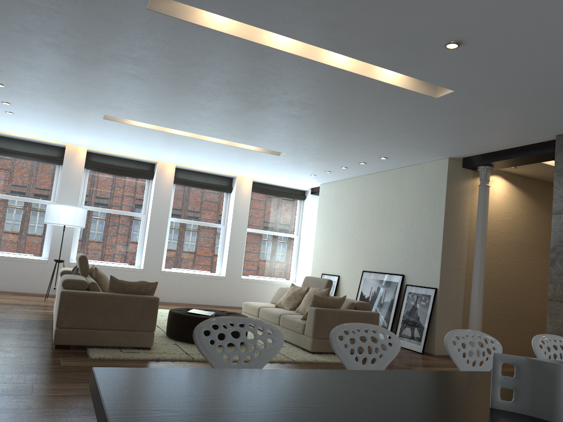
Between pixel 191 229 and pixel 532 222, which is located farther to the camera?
pixel 191 229

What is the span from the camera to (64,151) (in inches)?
397

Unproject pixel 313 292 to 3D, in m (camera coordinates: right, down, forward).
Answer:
(0.48, 1.21, 7.29)

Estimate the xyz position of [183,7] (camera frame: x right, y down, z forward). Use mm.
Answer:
(-811, -1683, 4029)

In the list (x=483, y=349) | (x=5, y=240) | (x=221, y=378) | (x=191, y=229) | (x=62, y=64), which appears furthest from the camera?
(x=191, y=229)

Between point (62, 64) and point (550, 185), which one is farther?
point (550, 185)

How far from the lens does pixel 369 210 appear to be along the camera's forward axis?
30.3 feet

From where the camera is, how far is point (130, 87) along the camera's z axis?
5842 mm

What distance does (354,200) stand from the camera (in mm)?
9755

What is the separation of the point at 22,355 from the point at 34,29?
3.02 meters

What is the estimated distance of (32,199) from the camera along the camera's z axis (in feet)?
32.4

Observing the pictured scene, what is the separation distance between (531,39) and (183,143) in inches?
238

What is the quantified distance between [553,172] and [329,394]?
7669 millimetres

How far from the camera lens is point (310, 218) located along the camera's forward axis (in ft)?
39.8

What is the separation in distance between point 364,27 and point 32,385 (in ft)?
12.2

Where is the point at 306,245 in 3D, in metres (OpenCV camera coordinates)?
(0.62, 0.86, 12.03)

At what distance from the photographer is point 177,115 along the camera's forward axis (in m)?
6.82

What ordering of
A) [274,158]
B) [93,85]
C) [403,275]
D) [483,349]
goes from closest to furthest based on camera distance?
[483,349], [93,85], [403,275], [274,158]

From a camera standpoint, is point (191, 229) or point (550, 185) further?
point (191, 229)

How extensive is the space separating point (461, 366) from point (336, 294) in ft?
23.7

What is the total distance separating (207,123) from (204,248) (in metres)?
4.75

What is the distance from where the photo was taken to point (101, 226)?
10366 millimetres

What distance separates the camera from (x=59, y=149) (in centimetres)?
1006
